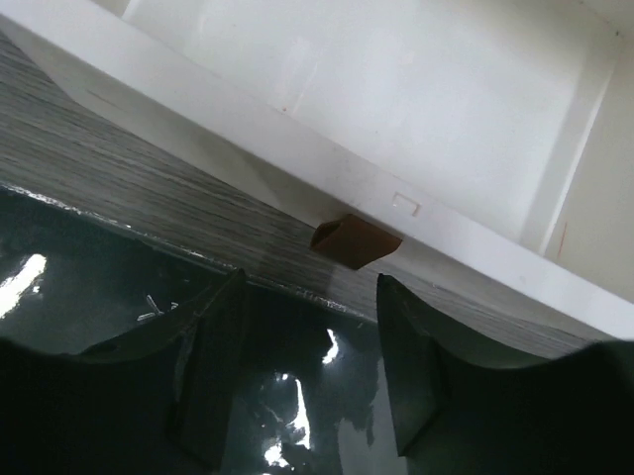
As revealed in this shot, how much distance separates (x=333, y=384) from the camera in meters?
0.181

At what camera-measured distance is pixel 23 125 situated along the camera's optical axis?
0.496 feet

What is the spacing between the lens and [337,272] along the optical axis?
0.185 meters

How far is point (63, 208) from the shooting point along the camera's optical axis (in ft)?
0.506

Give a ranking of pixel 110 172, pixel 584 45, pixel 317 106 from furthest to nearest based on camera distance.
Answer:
pixel 584 45
pixel 317 106
pixel 110 172

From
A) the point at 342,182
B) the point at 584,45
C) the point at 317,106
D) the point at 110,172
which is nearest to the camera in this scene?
the point at 342,182

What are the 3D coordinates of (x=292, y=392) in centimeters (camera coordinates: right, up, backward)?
(-1.2, -7.0, -17.5)

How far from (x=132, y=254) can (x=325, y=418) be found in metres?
0.113

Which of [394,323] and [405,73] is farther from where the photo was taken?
[405,73]

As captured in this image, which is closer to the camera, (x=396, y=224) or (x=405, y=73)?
(x=396, y=224)

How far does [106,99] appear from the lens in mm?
122

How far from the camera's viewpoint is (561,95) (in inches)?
8.22

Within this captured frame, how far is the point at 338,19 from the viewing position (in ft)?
0.594

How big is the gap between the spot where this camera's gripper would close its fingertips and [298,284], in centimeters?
3.2

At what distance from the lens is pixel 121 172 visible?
161 millimetres

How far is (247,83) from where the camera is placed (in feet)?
0.569

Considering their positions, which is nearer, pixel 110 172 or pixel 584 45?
pixel 110 172

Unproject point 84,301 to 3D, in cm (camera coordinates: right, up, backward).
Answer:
(-9.4, -2.6, -15.4)

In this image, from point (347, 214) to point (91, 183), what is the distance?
0.109 m

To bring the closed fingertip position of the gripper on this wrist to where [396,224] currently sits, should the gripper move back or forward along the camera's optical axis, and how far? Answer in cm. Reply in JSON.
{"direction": "back", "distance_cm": 3.8}

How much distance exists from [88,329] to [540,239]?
22.0 centimetres

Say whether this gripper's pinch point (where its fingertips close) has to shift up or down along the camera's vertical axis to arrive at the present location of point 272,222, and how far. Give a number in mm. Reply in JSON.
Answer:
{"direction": "up", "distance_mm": 25}

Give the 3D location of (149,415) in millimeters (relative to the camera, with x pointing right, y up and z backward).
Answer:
(-28, -30, -64)

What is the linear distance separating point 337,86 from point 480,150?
0.268ft

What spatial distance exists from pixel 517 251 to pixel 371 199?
0.172 ft

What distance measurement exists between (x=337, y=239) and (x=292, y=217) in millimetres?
50

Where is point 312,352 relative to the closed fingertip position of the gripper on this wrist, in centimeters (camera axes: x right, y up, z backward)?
(0.0, -3.5, -2.9)
